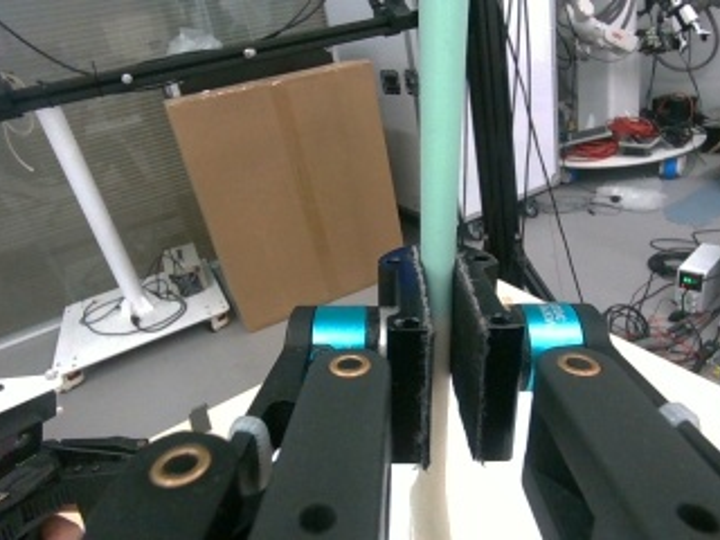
(1) the depth at the point at (x=705, y=176)? Give it in m. Roughly is fine.
Solution: The camera is 2.5 m from the point at (x=705, y=176).
(2) How far away does the point at (x=208, y=118) sit from the point where this was shot? Give it in m. Roughly is fine.
Solution: Looks like 1.7 m.
(3) I'm checking: the point at (x=61, y=327) further than 0.9 m from the camera? (Y/N)
Solution: Y
